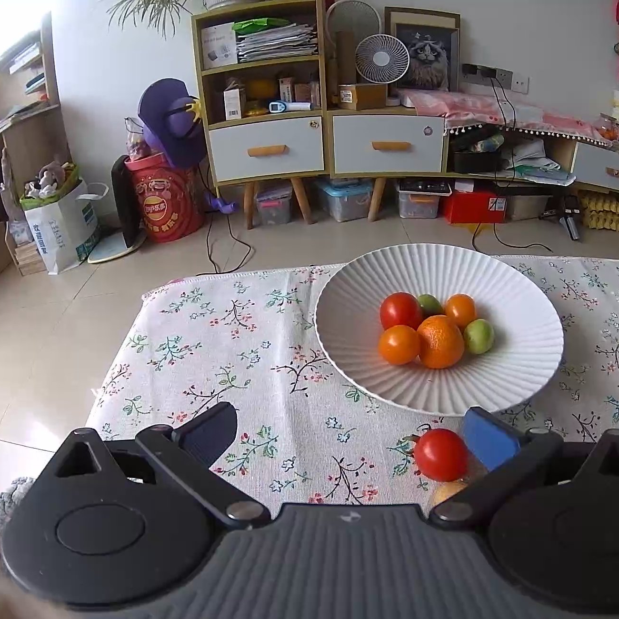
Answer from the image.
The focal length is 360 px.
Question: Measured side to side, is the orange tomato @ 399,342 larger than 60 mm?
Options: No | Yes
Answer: No

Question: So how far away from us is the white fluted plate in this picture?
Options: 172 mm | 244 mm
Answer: 244 mm

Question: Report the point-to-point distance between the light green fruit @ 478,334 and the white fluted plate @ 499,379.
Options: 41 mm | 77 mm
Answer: 41 mm

